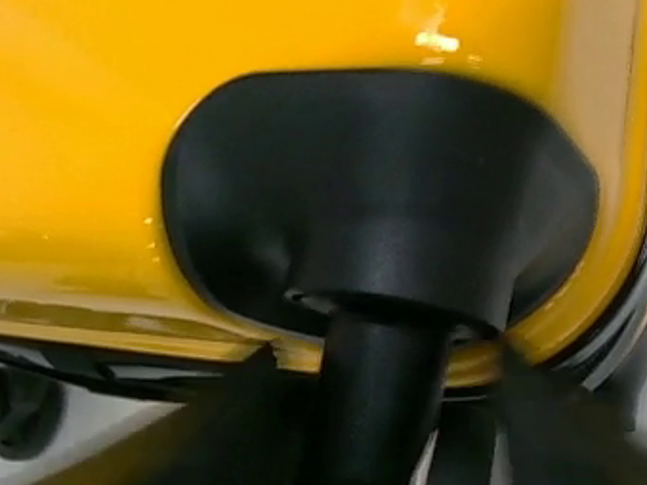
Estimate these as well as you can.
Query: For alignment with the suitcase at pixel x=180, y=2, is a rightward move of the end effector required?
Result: No.
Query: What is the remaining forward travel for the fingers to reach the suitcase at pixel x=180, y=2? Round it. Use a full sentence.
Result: Moving straight along its axis, the tool tip reaches the level of the suitcase at pixel x=180, y=2 after 7 cm.
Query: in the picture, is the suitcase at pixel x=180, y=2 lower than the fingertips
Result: No.
